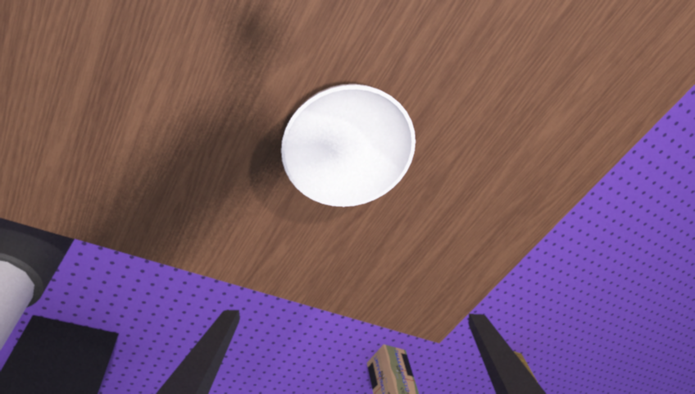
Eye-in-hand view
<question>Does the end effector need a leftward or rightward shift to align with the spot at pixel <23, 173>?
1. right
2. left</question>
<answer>2</answer>
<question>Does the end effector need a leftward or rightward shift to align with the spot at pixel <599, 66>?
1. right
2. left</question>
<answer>1</answer>
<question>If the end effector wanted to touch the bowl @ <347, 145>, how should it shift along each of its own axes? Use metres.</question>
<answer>0.008 m to the left / 0.008 m up / 0.307 m forward</answer>
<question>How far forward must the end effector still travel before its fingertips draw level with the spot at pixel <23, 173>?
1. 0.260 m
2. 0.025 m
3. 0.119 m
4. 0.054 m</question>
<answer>1</answer>
